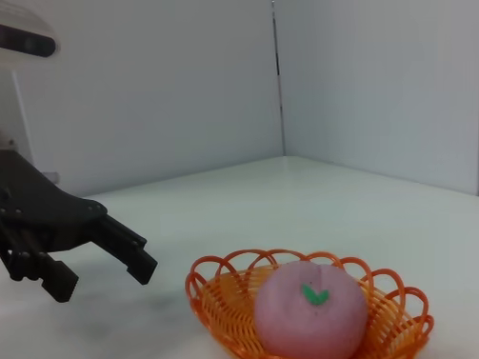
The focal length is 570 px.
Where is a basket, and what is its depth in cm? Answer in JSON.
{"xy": [222, 299], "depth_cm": 39.0}
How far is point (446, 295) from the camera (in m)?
0.41
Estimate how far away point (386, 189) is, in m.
0.70
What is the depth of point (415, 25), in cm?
65.5
